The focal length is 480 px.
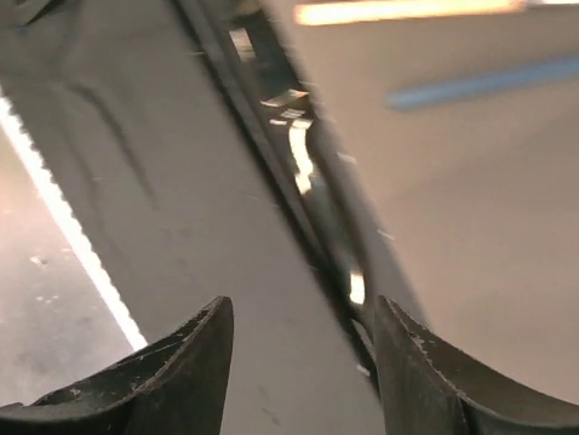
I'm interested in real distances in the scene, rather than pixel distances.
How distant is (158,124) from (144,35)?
0.04 metres

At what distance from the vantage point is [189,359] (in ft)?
0.31

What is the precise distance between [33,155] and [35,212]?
0.04 metres

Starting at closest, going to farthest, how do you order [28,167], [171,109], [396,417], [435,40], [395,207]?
[396,417] → [435,40] → [395,207] → [171,109] → [28,167]

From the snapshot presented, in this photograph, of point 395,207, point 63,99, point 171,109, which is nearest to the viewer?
point 395,207

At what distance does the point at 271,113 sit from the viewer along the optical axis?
0.721 ft

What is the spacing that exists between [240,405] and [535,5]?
0.784 feet

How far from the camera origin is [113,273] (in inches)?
10.92

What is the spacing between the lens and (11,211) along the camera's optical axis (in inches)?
11.65

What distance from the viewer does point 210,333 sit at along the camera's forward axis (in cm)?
11.2

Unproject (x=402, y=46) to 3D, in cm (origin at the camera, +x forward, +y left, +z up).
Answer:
(19.0, -4.5, 6.8)

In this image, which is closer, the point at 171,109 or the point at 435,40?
the point at 435,40

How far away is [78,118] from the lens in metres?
0.26

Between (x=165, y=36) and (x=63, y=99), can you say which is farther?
(x=63, y=99)

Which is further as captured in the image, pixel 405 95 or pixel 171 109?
pixel 171 109

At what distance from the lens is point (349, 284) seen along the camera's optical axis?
0.23 metres

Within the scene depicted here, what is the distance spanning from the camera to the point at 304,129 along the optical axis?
215mm

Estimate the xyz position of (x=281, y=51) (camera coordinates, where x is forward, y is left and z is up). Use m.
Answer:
(0.210, 0.003, 0.072)

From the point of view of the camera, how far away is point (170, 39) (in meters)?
0.23

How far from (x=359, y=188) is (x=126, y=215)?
130 mm

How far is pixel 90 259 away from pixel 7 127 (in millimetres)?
87

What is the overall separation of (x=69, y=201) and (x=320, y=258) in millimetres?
150

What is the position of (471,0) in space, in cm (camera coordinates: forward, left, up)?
(17.4, -6.7, 8.0)
